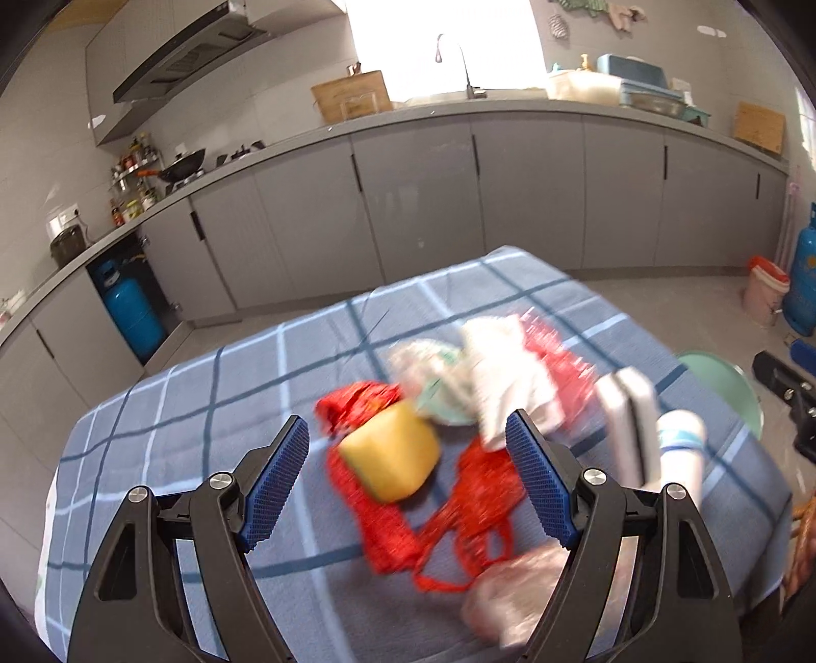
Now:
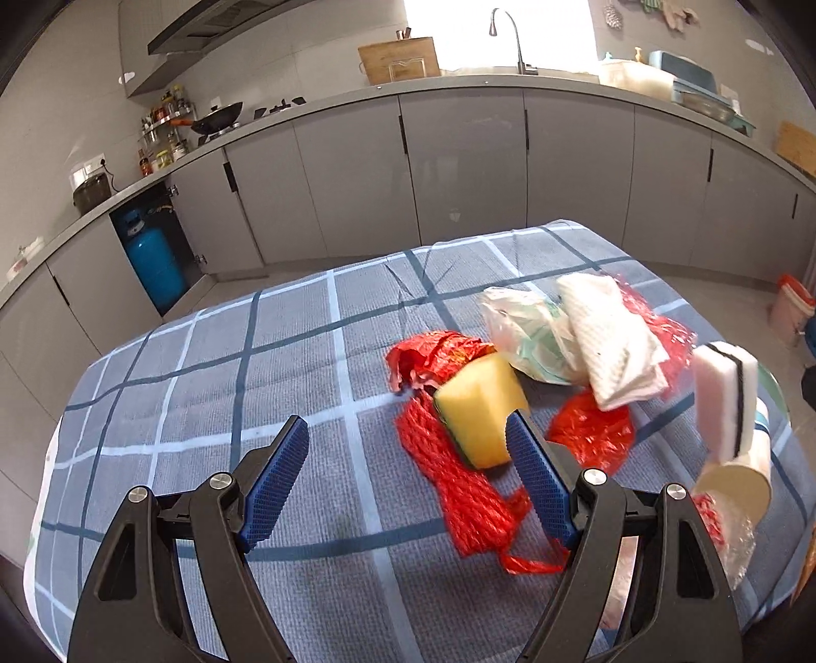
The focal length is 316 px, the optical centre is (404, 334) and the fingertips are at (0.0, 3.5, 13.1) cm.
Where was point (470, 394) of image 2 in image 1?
[363, 443]
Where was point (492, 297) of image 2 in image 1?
[400, 350]
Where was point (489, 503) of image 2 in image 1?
[400, 531]
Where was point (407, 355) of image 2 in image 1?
[332, 406]
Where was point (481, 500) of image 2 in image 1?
[393, 528]
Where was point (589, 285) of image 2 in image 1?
[489, 329]
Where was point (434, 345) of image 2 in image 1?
[349, 397]
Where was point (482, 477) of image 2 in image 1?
[392, 509]
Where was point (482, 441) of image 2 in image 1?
[381, 481]
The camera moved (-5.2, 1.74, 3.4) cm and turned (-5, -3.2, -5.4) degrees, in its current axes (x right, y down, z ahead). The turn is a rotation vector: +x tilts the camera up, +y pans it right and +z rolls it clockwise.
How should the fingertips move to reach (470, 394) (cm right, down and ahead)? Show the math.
In image 1: (363, 443)
Lens distortion: small
Without the rotation = (363, 443) rotated by (5, 3.2, 5.4) degrees = (373, 409)
Disparity in x = 373 − 470 = -97 px
Pixels from centre = 373 − 404 = -31 px
Depth = (focal length × move right − pixels from centre × move ahead) ÷ disparity = (316 × (-5.2) − (-31) × 3.4) ÷ (-97) = (-1643.2 − (-105.4)) ÷ (-97) = -1537.8 ÷ (-97) = 15.9 cm
Right of the camera = (x − centre x) × depth ÷ focal length = (470 − 404) × 15.9 ÷ 316 = 3.3 cm
Down from the camera = (y − centre y) × depth ÷ focal length = (394 − 334) × 15.9 ÷ 316 = 3.0 cm
From the fingertips = (right, down, depth) − fingertips = (3.3, 3.0, 15.9) − (0.0, 3.5, 13.1) = (3.3, -0.5, 2.8) cm
Between the fingers? no
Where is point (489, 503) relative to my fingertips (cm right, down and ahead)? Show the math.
In image 1: (400, 531)
Lens distortion: too large to triangulate
Depth ≈ 14.2 cm
Right of the camera ≈ 4.4 cm
Down from the camera ≈ 8.7 cm
From the fingertips = (right, down, depth) − fingertips = (4.4, 8.7, 14.2) − (0.0, 3.5, 13.1) = (4.4, 5.2, 1.1) cm
Between the fingers? no
